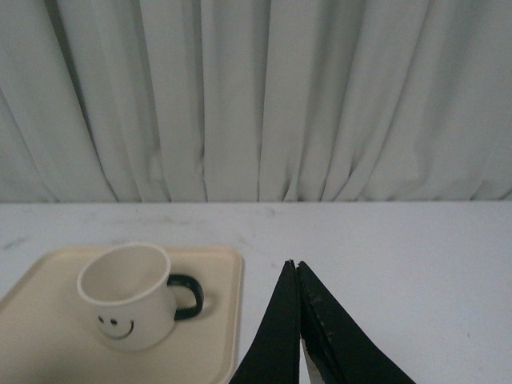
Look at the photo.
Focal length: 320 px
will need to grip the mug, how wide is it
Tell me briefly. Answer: The real width of the mug is roughly 8.9 centimetres.
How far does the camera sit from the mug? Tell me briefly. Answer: The distance from the camera to the mug is 39.1 centimetres.
